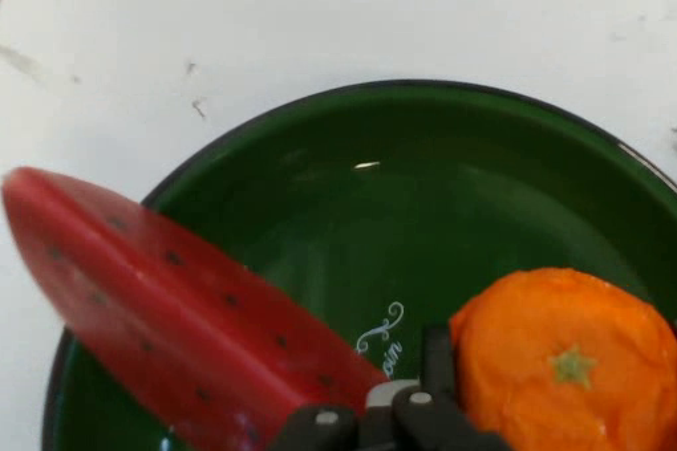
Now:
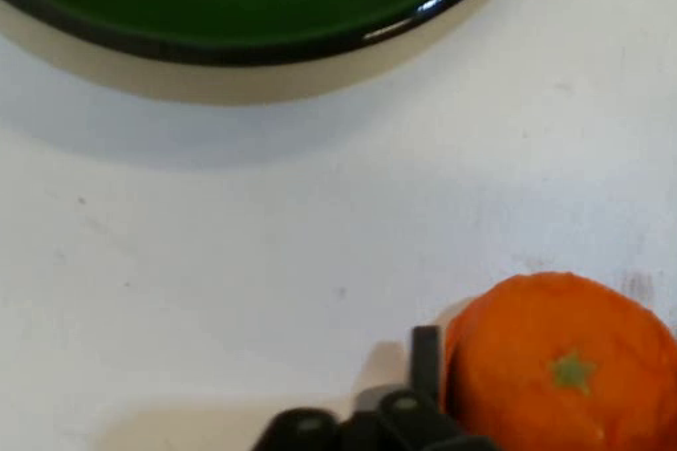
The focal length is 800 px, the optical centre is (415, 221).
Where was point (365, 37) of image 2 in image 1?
out of view
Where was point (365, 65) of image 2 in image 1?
out of view
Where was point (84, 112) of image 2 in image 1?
out of view
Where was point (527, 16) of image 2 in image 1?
out of view
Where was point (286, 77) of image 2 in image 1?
out of view
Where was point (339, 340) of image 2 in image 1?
out of view
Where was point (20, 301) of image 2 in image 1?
out of view
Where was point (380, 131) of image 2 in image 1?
out of view
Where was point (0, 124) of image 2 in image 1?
out of view
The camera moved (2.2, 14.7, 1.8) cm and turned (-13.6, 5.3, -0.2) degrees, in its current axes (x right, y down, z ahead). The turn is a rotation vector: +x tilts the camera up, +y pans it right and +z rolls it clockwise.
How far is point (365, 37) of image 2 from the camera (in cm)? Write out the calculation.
Match in image 1: out of view, so can't triangulate
Estimated depth ≈ 20.7 cm
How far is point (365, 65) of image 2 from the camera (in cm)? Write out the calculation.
Match in image 1: out of view, so can't triangulate
Estimated depth ≈ 23.8 cm
